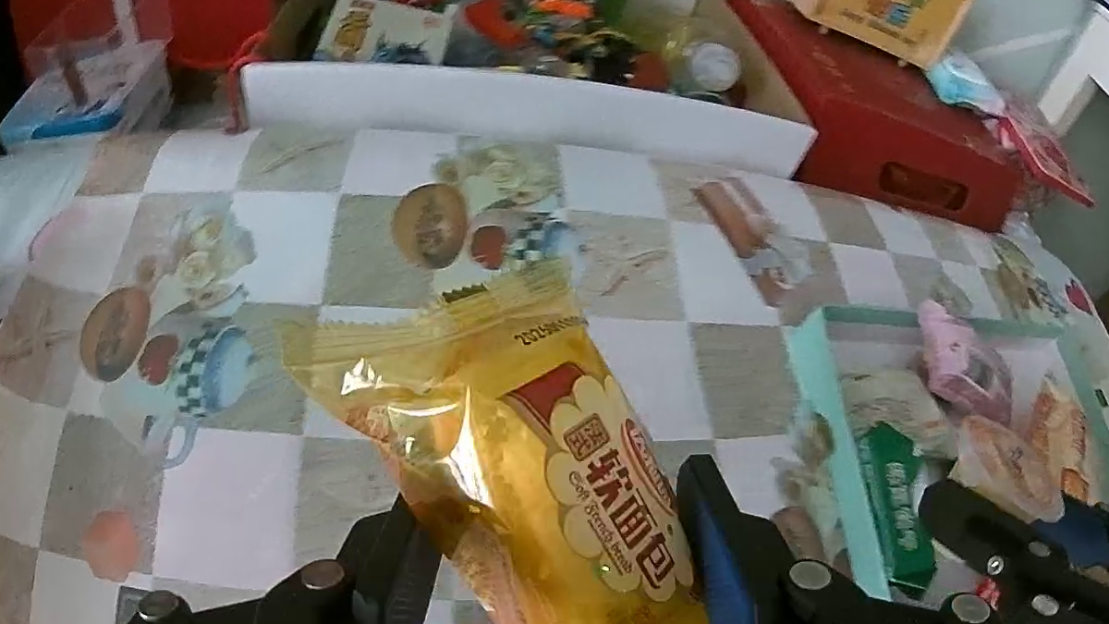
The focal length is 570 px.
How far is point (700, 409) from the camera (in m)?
0.264
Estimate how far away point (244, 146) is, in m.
0.280
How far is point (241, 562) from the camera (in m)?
0.178
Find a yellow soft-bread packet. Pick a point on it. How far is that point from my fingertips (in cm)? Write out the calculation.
Where the fingertips would meet: at (558, 471), depth: about 13.1 cm
Yellow soft-bread packet: at (517, 453), depth: about 8.4 cm
Ahead = object depth - fingertip depth = 8.4 - 13.1 = -4.7 cm
Right of the fingertips: about -0.6 cm
Down from the fingertips: about -1.5 cm
Straight-line distance = sqrt(ahead^2 + right^2 + down^2) = sqrt((-4.7)^2 + (-0.6)^2 + (-1.5)^2) = 5.0 cm
